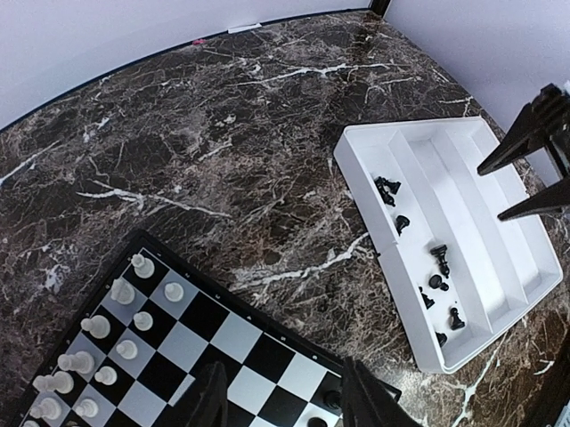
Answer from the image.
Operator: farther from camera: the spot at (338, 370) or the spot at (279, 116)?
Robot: the spot at (279, 116)
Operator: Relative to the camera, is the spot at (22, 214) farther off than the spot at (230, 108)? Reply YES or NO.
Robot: NO
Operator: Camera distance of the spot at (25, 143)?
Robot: approximately 0.292 m
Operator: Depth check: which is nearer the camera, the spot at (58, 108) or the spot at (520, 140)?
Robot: the spot at (520, 140)
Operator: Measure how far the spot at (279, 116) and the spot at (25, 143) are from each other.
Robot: approximately 0.334 m
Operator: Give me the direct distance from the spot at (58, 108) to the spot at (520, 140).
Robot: approximately 0.515 m
